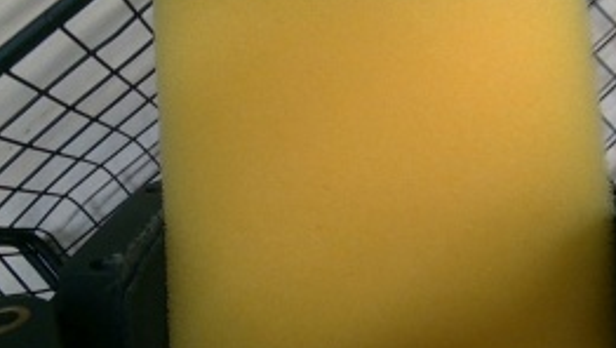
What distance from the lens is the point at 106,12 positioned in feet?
0.57

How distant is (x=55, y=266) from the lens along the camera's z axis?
158 mm

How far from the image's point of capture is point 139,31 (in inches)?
6.70

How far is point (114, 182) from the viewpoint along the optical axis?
0.538 ft

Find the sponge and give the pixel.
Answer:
(379, 208)

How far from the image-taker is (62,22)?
0.10m

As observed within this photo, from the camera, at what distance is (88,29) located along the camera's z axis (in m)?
0.17

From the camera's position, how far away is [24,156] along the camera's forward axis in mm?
166

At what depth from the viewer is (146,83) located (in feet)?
0.55
